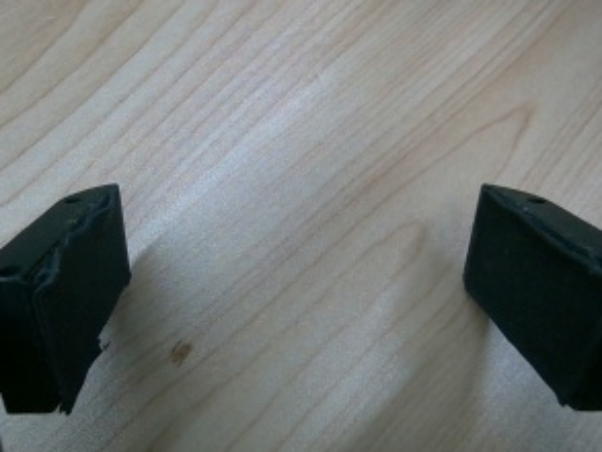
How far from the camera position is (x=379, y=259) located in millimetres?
106

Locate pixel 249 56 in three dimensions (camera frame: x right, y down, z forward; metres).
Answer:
(-0.015, -0.049, 0.127)

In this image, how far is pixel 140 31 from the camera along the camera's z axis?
0.420 ft

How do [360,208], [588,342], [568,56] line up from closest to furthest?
[588,342], [360,208], [568,56]

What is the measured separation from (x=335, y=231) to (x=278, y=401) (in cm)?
4.1

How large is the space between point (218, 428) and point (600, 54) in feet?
0.488

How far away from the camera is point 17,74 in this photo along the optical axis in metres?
0.118

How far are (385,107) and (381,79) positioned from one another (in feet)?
0.033

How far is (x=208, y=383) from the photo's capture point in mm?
91

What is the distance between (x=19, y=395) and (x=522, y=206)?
8.7cm

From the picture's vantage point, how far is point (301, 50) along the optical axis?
0.130m

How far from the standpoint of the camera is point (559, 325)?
7.4 centimetres

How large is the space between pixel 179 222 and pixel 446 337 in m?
0.066

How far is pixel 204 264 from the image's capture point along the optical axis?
0.102 metres

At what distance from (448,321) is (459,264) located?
0.047ft

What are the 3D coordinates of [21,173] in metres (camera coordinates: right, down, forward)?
(-0.071, -0.013, 0.106)

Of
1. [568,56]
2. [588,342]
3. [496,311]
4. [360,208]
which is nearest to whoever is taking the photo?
[588,342]

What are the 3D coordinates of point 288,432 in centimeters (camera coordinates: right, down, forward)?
(-0.3, 4.1, 8.9)

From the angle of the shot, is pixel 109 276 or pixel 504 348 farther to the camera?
pixel 504 348

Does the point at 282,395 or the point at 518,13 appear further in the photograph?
the point at 518,13

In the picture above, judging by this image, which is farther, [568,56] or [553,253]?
[568,56]

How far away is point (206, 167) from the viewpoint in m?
0.112

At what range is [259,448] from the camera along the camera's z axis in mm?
87
